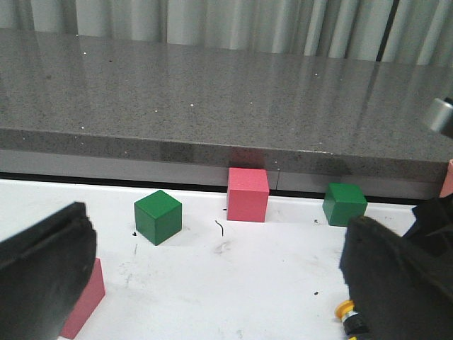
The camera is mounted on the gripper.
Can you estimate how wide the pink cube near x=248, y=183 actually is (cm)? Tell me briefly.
I'd estimate 5.9cm.
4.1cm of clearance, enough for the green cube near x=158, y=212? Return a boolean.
False
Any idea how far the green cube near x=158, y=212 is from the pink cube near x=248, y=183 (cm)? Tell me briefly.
Roughly 13.9cm.
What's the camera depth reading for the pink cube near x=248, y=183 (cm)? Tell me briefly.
Depth: 52.0cm.
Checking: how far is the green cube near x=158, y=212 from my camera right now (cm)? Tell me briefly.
Somewhere near 46.6cm.
